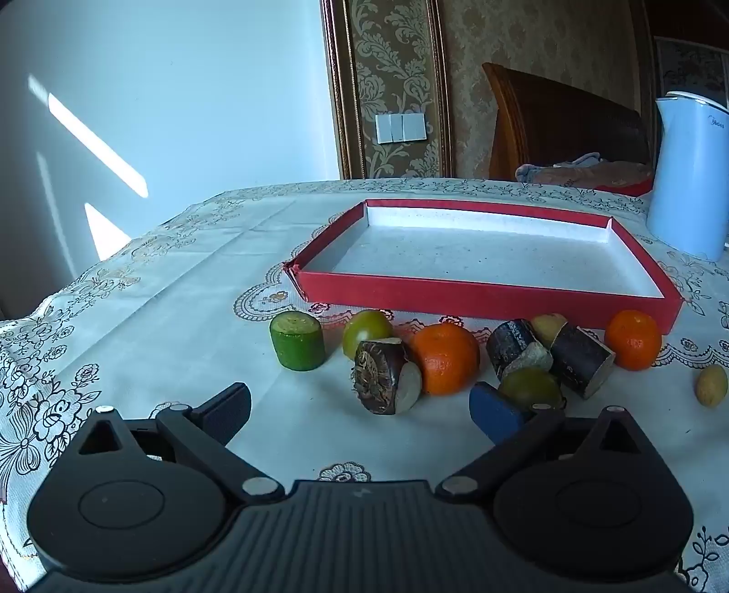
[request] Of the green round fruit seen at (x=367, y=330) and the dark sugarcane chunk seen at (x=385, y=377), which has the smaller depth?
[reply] dark sugarcane chunk
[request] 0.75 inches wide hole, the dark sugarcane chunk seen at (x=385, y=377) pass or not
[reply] no
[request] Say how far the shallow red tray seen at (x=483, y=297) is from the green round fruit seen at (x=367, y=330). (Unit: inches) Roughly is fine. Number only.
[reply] 3
